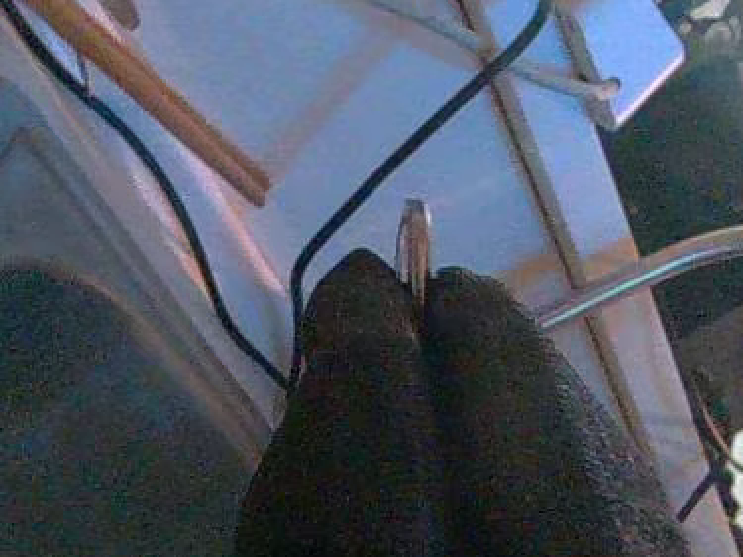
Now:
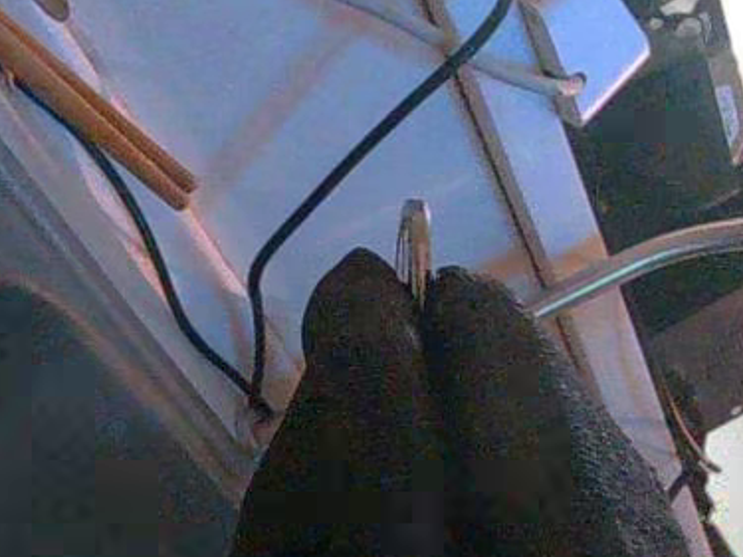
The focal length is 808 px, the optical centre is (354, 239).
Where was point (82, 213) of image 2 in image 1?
[134, 211]
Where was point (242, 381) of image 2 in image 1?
[280, 376]
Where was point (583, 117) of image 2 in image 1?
[617, 121]
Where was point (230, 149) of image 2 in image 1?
[274, 151]
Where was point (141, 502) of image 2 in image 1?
[186, 490]
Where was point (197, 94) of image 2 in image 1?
[243, 97]
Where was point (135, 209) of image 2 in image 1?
[182, 210]
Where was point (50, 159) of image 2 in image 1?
[105, 159]
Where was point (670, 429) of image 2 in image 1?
[699, 429]
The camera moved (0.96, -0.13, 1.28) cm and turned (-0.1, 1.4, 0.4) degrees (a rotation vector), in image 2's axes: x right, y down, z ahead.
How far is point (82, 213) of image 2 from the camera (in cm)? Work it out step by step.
In image 1: (134, 211)
Lens distortion: small
Without the rotation = (134, 211) rotated by (0.1, -1.4, -0.4) degrees = (112, 211)
Disparity in x = 112 - 82 = 30 px
Pixels from centre = 112 - 354 = -242 px
Depth = (focal length × move right - pixels from centre × move ahead) / disparity = (808 × 0.96 - (-242) × 1.28) / 30 = (775.68 - (-309.76)) / 30 = 1085.44 / 30 = 36.2 cm
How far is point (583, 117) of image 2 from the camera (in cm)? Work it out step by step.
In image 1: (617, 121)
Lens distortion: small
Without the rotation = (617, 121) rotated by (0.1, -1.4, -0.4) degrees = (595, 119)
Disparity in x = 595 - 583 = 12 px
Pixels from centre = 595 - 354 = 241 px
Depth = (focal length × move right - pixels from centre × move ahead) / disparity = (808 × 0.96 - 241 × 1.28) / 12 = (775.68 - 308.48) / 12 = 467.2 / 12 = 38.9 cm
